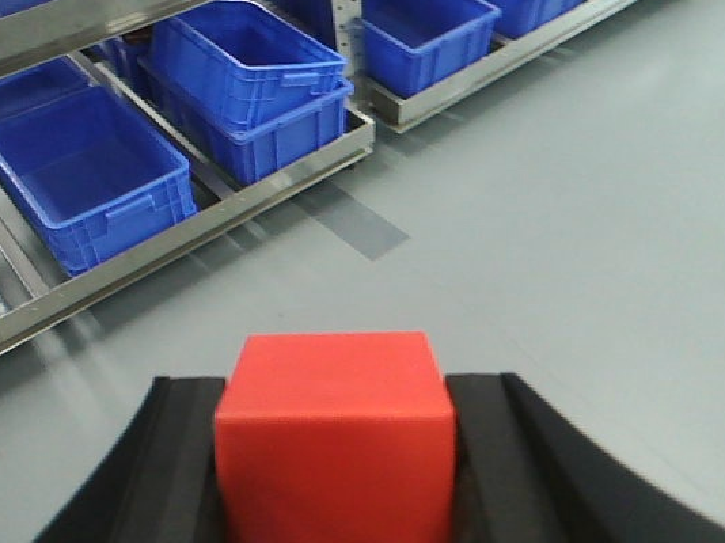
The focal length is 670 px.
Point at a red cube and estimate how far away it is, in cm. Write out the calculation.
Location: (337, 424)
Edges: (216, 459), (454, 459)
Size in pixels = 454 - 216 = 238 px
Physical size: about 3.4 cm
Distance from the camera = focal length * physical size / size in pixels = 670 * 3.4 / 238 = 9.6 cm
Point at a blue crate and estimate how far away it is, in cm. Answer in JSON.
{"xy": [98, 182], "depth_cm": 165.2}
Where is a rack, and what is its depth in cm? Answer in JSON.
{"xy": [31, 297], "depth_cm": 151.3}
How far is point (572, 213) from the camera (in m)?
1.710
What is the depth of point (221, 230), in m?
1.604
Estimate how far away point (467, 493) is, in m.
0.093
